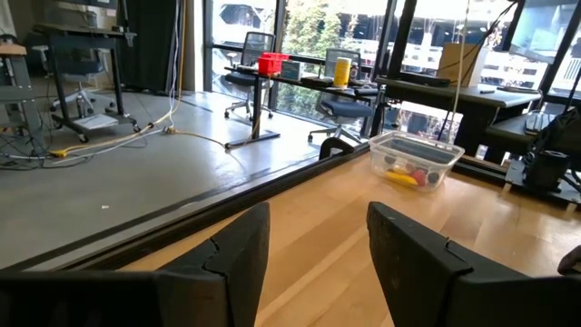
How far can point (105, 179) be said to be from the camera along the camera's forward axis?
7.003 ft

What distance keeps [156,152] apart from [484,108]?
8.460 ft

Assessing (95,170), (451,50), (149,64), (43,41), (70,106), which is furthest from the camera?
(149,64)

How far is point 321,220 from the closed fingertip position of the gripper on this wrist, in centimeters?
34.4

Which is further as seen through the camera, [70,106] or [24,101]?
[70,106]

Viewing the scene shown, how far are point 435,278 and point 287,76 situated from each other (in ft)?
8.155

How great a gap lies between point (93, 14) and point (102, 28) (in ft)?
1.017

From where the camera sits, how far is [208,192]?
2163mm

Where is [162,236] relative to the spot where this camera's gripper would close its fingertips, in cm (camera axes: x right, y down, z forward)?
(-16.5, 6.3, 23.5)

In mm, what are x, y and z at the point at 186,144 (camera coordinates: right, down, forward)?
(-1072, -220, 2949)

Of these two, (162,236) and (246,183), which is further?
(246,183)

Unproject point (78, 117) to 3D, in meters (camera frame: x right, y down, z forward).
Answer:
(-2.290, -0.524, 3.102)

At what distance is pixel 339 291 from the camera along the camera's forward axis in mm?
322

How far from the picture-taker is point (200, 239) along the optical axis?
0.370m

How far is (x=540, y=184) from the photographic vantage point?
607 mm

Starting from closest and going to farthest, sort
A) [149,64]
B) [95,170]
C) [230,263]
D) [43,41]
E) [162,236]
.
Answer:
[230,263], [162,236], [95,170], [43,41], [149,64]

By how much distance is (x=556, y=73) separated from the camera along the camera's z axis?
3.785ft

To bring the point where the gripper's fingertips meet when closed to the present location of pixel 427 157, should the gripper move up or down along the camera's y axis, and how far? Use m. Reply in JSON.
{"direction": "up", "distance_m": 0.040}

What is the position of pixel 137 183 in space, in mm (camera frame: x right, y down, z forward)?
(-1147, 120, 2153)

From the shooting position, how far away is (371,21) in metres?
3.280

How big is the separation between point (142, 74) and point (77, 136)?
82.01 inches

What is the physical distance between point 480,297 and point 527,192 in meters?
0.756

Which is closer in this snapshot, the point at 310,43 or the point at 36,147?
the point at 36,147

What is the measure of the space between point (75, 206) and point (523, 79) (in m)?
2.456

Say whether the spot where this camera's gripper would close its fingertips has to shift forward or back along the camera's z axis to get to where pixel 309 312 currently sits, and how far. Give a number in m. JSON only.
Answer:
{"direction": "forward", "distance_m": 0.183}

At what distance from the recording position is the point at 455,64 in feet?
3.664

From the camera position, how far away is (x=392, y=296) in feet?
0.278
